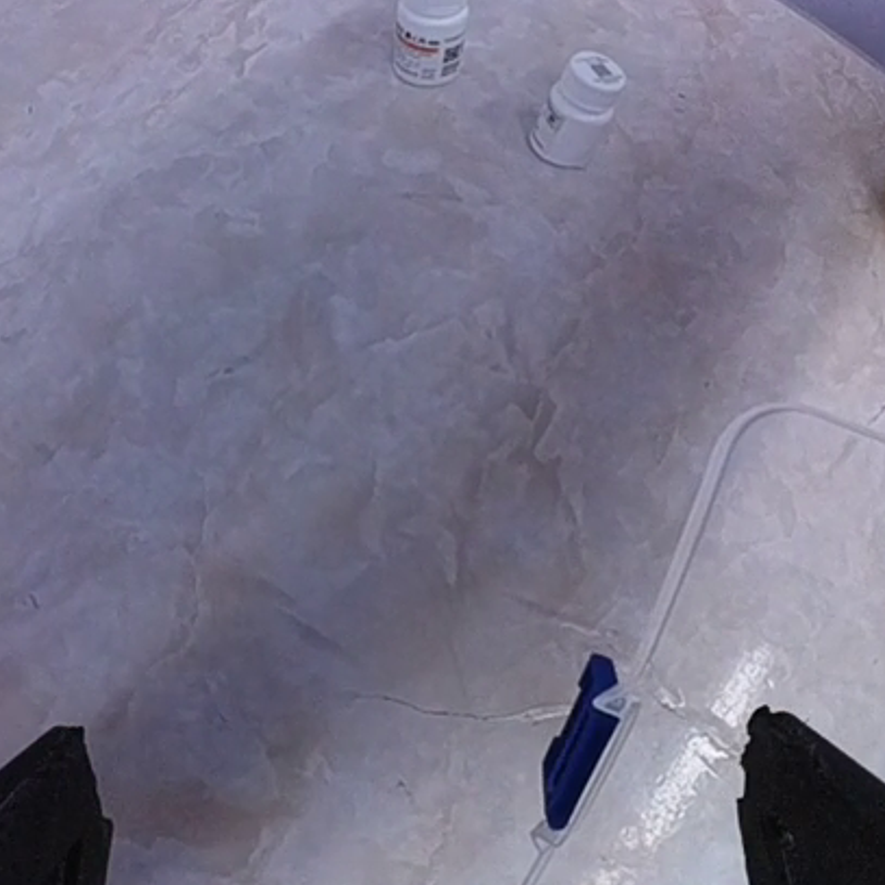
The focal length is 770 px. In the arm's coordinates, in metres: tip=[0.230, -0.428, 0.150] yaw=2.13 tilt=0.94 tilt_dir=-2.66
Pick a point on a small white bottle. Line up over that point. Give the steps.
Small white bottle: at (570, 129)
Spot straight below the gripper: (372, 766)
Offset right in the image ≈ 0.082 m
Offset up in the image ≈ 0.246 m
Image right, in the arm's axes = (cos(yaw), sin(yaw)) = (cos(2.13), sin(2.13)) = (-0.531, 0.848)
Image up, in the arm's axes = (-sin(yaw), cos(yaw)) = (-0.848, -0.531)
Move = offset right × image right + offset up × image up = 0.082 × (-0.531, 0.848) + 0.246 × (-0.848, -0.531) = (-0.252, -0.061) m
Goal = tip + move = (0.230, -0.428) + (-0.252, -0.061) = (-0.022, -0.489) m
Distance to move = √((-0.252)² + (-0.061)²) = 0.259 m
Lined up before moving (within 0.02 m)? 0.259 ≥ 0.02, so no
